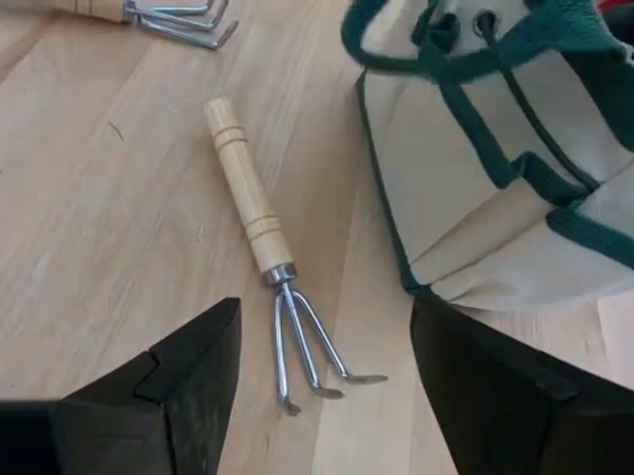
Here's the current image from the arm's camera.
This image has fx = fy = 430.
What is the depth value of the spot at pixel (12, 114)? Report lengths in centimeters. Answer: 18.4 cm
At what distance from the camera does the spot at pixel (618, 351) appear? Report lengths in centimeters. Answer: 29.1 cm
closer to camera: the spot at pixel (385, 217) or the spot at pixel (563, 204)? Answer: The spot at pixel (563, 204)
Find the depth of the spot at pixel (138, 308). Report lengths in centimeters. Answer: 17.1 cm
